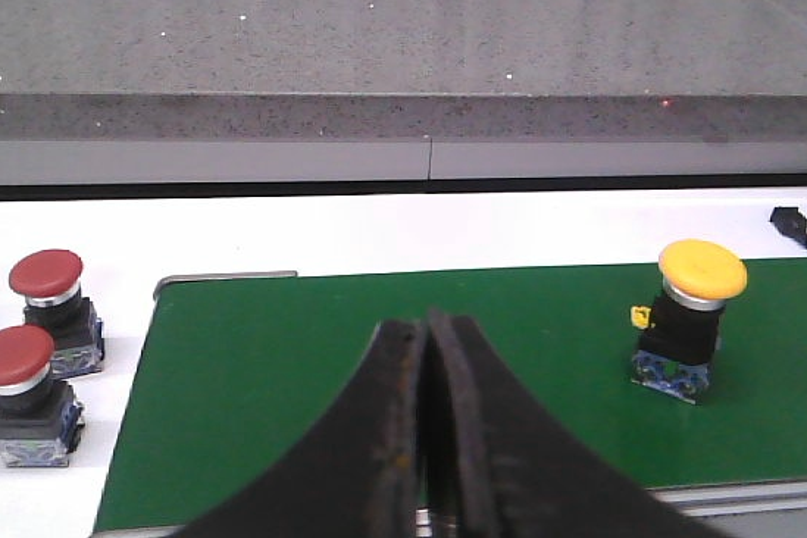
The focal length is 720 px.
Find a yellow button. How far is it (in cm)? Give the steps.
Location: (700, 268)
Edges: (660, 269), (745, 269)
Size in the image = 745 − 660 = 85 px
True size ≈ 3.8 cm
Distance = focal length × true size ÷ size in the image = 720 × 3.8 ÷ 85 = 32.2 cm
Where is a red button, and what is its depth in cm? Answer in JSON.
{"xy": [11, 356], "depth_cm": 35.5}
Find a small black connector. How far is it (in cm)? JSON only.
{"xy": [791, 224], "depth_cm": 59.0}
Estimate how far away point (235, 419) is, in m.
0.338
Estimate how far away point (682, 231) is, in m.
0.590
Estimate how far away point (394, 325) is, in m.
0.108
